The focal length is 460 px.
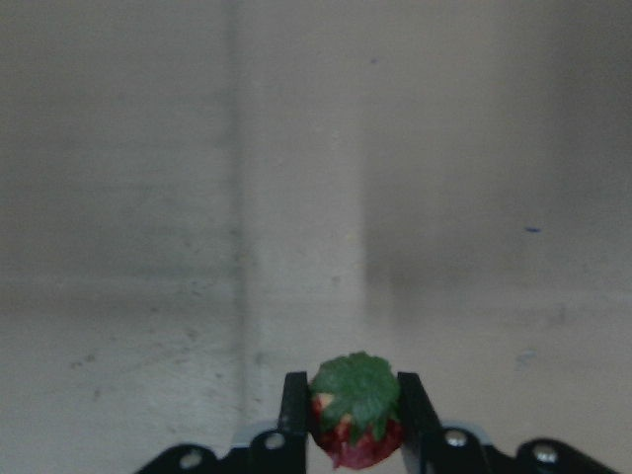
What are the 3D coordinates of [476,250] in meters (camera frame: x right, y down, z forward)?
(0.070, 0.007, 0.207)

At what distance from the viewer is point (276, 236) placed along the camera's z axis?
21.0 cm

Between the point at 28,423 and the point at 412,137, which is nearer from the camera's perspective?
the point at 412,137

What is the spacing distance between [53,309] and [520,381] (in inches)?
8.82

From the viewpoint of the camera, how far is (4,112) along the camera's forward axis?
0.21 metres

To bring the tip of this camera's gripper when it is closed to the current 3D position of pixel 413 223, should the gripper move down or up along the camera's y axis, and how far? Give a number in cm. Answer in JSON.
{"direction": "up", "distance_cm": 6.5}

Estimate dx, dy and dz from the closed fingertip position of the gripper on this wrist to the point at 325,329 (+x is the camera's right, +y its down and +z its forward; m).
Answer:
(-0.009, -0.015, 0.055)

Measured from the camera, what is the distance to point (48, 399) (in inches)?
8.78

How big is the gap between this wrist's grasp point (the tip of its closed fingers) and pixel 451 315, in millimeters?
75

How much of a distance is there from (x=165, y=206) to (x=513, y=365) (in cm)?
17.8

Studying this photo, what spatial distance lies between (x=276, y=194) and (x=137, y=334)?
0.310ft

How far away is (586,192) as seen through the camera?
0.663ft

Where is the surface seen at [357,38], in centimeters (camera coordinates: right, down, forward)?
(1.6, -8.5, 19.8)

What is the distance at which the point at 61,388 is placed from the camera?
8.75 inches

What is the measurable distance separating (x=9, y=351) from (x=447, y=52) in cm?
24.8

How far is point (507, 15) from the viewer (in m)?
0.19

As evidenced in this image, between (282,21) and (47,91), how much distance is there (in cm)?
11.1

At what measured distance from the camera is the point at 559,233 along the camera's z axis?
0.20 metres

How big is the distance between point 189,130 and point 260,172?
3.7 cm

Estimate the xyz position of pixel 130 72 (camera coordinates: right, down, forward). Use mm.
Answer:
(-85, -72, 203)

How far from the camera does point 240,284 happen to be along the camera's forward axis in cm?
21.3

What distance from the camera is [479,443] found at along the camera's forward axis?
0.11 meters

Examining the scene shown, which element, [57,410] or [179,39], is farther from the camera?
[57,410]

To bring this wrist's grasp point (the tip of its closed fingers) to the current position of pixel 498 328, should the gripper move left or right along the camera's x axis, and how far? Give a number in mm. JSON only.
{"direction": "right", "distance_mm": 71}

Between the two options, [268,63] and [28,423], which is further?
[28,423]
